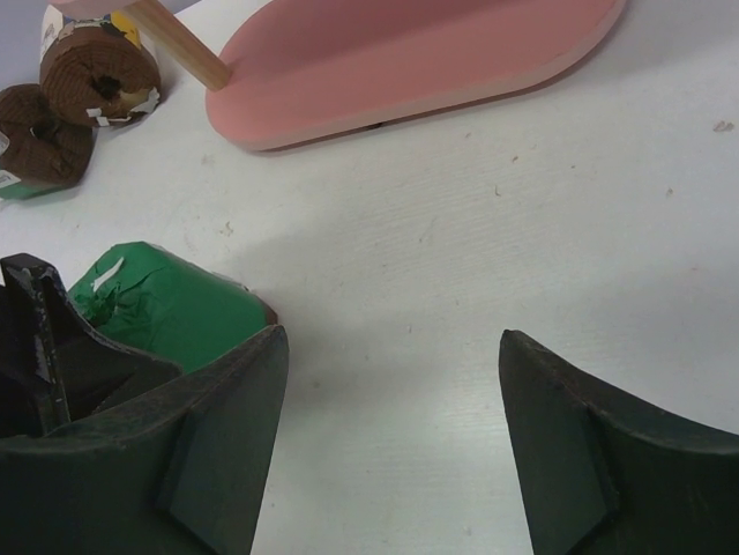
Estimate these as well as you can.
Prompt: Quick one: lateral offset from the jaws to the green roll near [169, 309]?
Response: left by 13.6 centimeters

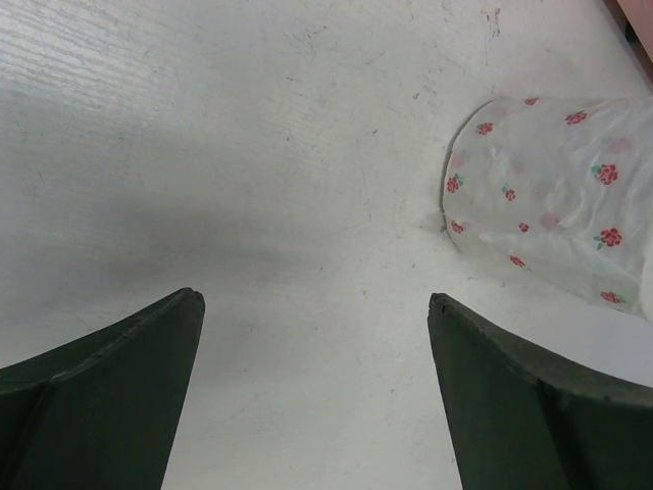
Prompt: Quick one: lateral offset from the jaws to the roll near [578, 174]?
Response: right by 12.0 centimeters

